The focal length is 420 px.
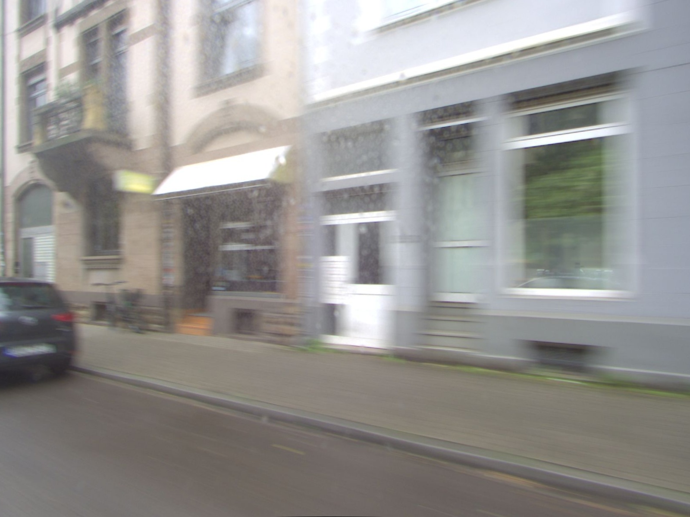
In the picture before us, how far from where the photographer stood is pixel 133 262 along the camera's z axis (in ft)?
31.6

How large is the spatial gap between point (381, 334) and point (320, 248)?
177 centimetres

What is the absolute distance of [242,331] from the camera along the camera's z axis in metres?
8.36

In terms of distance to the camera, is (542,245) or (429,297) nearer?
(542,245)

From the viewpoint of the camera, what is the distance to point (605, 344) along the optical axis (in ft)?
17.1

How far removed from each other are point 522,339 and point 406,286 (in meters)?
1.75

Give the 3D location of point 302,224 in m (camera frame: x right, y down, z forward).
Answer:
(-0.76, -0.59, 7.57)

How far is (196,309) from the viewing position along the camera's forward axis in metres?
9.50

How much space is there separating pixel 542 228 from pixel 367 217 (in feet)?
8.60

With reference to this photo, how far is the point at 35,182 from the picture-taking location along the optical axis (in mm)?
12618

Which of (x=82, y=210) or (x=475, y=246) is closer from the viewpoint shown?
(x=475, y=246)

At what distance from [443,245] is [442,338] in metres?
1.62

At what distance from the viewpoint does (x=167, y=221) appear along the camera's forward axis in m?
9.26

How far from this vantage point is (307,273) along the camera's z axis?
24.2 ft

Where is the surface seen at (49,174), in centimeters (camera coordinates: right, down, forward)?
(-733, -200, 1023)

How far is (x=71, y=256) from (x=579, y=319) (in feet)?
38.2

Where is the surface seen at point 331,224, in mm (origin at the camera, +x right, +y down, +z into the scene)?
(-246, -582, 7494)

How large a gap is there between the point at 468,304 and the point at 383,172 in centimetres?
250

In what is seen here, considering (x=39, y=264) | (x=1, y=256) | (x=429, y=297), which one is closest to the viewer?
(x=429, y=297)

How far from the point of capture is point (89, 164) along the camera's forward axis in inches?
417

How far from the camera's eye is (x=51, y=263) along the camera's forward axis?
485 inches

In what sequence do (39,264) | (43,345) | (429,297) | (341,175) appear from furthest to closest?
(39,264) → (341,175) → (429,297) → (43,345)
